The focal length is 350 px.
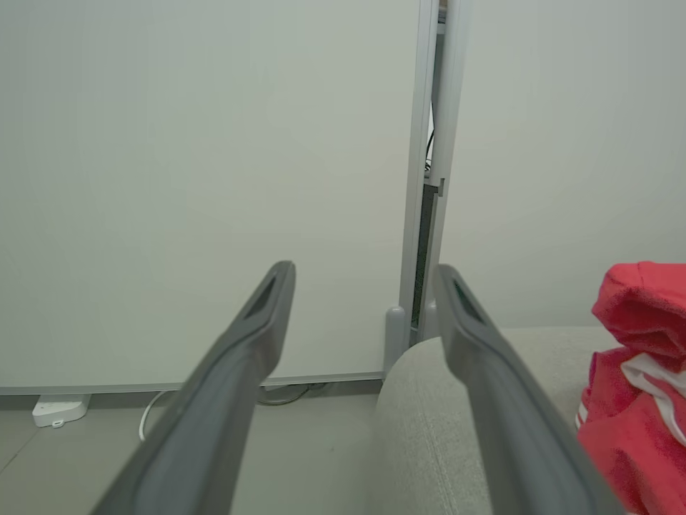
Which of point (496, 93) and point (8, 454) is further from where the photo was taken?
point (8, 454)

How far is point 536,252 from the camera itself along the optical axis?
2.236 feet

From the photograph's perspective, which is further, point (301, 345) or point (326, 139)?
point (301, 345)

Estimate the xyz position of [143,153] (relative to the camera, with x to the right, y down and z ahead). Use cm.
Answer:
(-31.7, -16.6, 56.8)

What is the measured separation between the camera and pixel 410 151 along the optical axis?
59.1 cm

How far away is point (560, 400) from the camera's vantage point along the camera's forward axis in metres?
0.302

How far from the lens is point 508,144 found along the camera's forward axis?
59.7cm

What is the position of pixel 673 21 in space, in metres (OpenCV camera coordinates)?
(0.561, -0.403, 0.522)

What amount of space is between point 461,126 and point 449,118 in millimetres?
27

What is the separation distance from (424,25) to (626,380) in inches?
21.16

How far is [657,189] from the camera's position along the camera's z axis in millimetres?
638

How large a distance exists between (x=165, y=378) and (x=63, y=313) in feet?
0.721

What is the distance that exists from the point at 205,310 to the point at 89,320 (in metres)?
0.212

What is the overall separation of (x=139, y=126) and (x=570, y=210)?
77.4 centimetres

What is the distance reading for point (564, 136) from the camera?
594mm

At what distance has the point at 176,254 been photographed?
0.633 metres

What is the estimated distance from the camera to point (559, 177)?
621mm

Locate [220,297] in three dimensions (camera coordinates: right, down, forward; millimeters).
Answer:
(-229, 74, 669)

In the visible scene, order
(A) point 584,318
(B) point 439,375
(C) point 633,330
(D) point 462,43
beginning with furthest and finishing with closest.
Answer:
(A) point 584,318
(D) point 462,43
(B) point 439,375
(C) point 633,330

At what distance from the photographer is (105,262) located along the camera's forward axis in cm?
63.2

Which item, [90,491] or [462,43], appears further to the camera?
[90,491]

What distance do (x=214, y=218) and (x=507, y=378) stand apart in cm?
60.9

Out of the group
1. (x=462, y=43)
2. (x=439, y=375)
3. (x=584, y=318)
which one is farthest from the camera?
(x=584, y=318)
